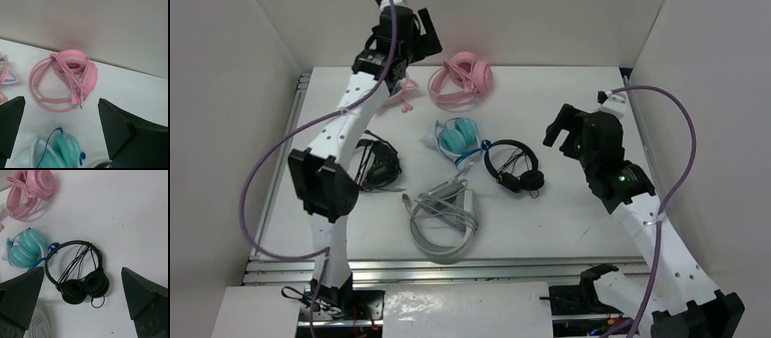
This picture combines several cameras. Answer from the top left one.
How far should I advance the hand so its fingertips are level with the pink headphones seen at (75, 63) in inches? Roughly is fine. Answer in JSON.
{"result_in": 9}
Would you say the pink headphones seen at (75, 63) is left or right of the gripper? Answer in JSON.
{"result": "right"}
